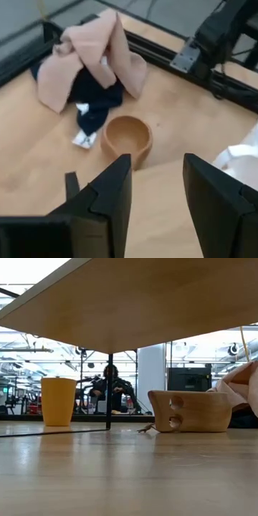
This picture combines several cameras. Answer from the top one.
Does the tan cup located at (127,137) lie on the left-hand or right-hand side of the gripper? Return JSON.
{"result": "left"}
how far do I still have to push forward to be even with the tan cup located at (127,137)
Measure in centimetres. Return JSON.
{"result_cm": 34.5}
